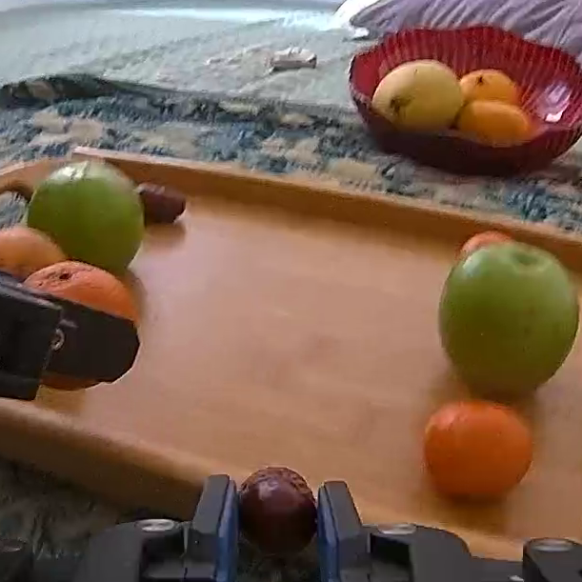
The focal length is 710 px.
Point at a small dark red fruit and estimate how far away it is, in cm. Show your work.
Position in the image: (277, 507)
Edges: (276, 466), (278, 556)
Span in the image = sqrt((278 - 276)**2 + (556 - 466)**2) = 90 px
True span ~ 1.7 cm
Depth = focal length * true span / span in the image = 710 * 1.7 / 90 = 13.4 cm
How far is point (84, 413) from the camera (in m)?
0.26
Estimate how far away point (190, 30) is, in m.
1.18
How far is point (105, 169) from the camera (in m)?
0.33
